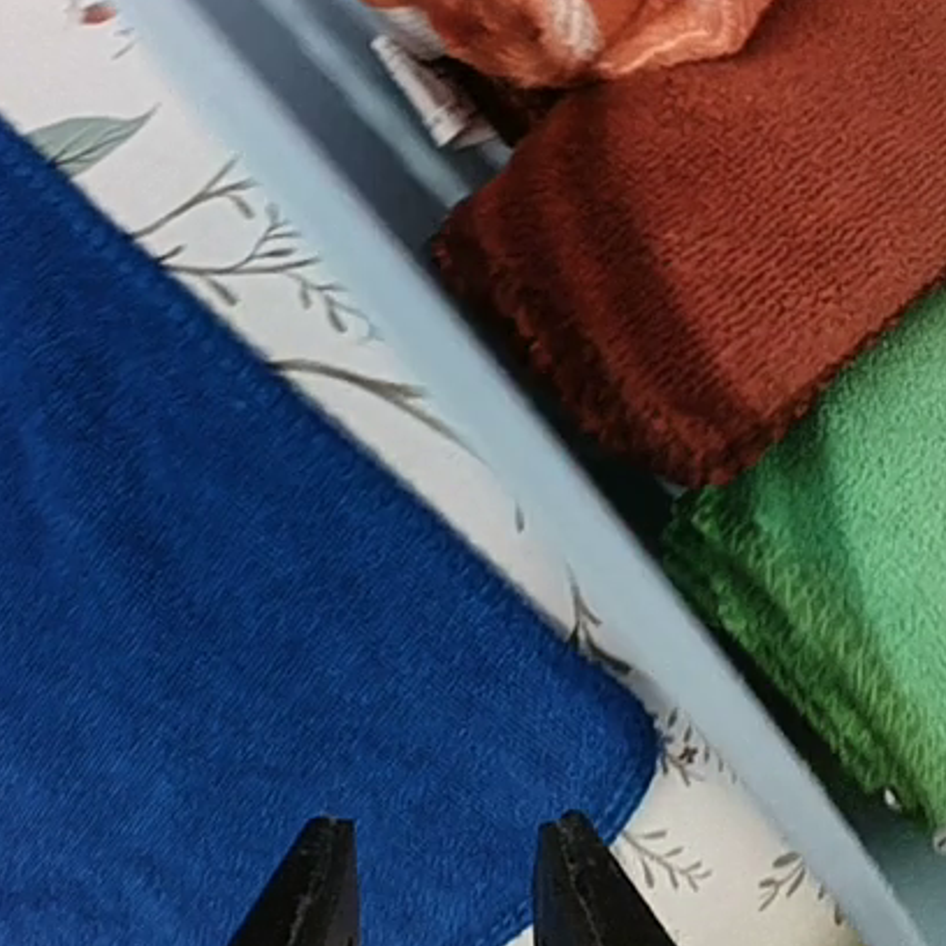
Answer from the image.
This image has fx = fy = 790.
### Which side of the image has the blue towel located at (63,615) in it, right or left?
left

### Which vertical rule-of-thirds line is the blue towel located at (63,615) nearer to: left or right?
left

